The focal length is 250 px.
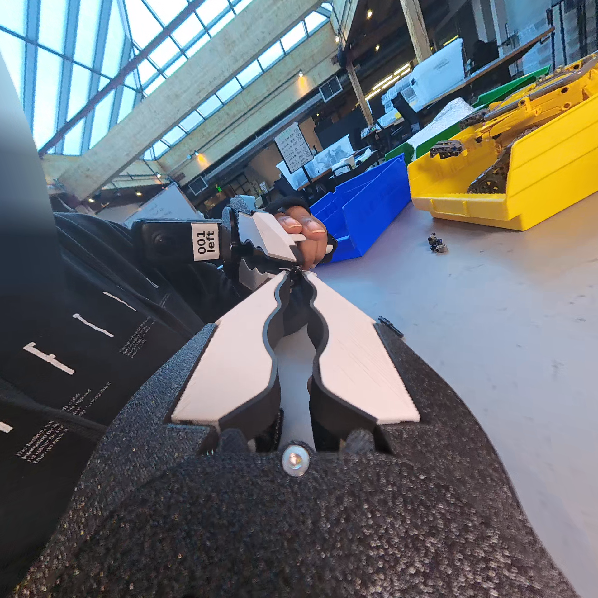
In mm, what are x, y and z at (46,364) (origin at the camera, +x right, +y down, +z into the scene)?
(-191, 50, 190)

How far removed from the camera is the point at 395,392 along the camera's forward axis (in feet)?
0.230

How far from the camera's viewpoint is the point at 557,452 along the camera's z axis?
5.24 inches

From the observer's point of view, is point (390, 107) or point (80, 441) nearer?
point (80, 441)

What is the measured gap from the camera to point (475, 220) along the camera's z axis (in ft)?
1.155

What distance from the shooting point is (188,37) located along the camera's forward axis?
15.638 feet

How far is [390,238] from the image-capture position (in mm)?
486

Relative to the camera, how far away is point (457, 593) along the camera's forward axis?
1.46 inches

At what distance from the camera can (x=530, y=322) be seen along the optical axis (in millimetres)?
199

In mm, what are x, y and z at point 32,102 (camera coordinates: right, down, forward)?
(-4363, -3224, 4113)

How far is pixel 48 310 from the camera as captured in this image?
8.24 inches

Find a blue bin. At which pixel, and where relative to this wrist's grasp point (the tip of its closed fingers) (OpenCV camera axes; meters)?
[365, 207], offset (0.128, -0.161, 0.327)

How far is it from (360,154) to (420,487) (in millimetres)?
2643

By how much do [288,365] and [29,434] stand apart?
22.9cm

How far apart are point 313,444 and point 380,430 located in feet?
0.581

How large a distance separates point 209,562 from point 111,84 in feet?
20.731

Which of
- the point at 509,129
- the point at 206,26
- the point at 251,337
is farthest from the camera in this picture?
the point at 206,26

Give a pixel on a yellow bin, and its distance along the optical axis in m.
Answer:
[533, 194], 0.269 m

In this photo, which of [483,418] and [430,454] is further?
[483,418]
